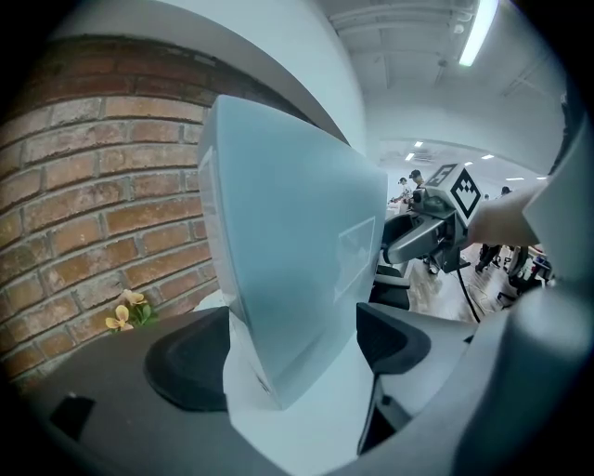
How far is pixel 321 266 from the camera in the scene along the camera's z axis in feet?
0.276

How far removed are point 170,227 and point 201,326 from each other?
0.307 metres

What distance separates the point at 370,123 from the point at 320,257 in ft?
9.862

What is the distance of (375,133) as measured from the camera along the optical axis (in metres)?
1.874

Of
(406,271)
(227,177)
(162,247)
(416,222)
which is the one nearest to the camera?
(227,177)

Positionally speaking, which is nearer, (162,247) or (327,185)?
(327,185)

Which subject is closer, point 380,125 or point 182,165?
point 182,165

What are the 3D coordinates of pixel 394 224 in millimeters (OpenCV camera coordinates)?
(186, -25, 219)

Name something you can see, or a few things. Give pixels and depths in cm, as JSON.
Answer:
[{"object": "box", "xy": [288, 251], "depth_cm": 6.2}]

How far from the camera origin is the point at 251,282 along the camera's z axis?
52mm

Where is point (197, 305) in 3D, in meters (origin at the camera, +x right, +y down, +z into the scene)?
(-0.257, 0.182, 0.317)

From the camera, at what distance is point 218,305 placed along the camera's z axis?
0.294m

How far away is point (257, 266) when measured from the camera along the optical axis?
0.174 feet

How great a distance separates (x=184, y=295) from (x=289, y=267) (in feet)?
1.221

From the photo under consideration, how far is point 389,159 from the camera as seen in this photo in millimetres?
2807

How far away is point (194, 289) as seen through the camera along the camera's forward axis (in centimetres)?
31.0

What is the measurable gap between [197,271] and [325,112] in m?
0.797

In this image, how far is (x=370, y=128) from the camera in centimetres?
188.2
